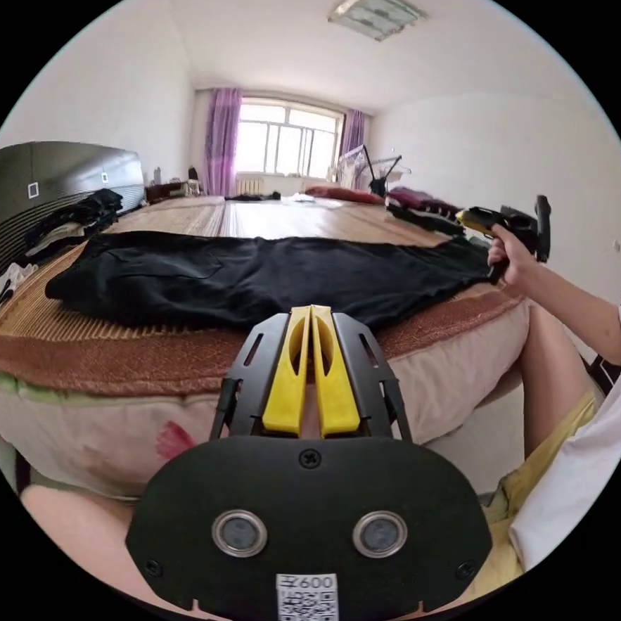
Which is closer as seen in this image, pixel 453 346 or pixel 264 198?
pixel 453 346

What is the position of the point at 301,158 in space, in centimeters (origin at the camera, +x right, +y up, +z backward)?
(-26.0, 447.4, -483.7)

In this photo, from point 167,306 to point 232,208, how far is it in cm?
130.4

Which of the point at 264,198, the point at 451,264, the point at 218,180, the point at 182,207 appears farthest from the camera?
the point at 218,180

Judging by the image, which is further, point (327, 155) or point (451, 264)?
point (327, 155)

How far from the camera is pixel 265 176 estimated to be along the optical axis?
15.856 feet

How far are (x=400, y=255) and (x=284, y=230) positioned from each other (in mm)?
478

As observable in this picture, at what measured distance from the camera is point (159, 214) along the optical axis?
42.26 inches

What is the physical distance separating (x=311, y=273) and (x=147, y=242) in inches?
18.20

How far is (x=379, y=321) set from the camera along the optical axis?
29.8cm

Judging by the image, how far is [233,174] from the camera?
430.4cm

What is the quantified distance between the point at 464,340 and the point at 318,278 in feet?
1.07

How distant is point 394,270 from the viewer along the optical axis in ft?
1.66

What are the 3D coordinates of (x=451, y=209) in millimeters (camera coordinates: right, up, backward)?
(1097, 781, -1192)

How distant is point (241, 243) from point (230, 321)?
34.3cm

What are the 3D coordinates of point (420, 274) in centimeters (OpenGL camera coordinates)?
(31.5, 10.1, -50.9)

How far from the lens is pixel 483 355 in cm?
33.2

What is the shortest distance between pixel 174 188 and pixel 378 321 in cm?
391.4

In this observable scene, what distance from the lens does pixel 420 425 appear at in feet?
0.86

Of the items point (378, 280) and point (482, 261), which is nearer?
point (378, 280)

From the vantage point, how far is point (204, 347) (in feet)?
0.73

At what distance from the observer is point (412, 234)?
41.72 inches

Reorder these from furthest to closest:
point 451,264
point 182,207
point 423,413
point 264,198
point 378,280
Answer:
point 264,198, point 182,207, point 451,264, point 378,280, point 423,413
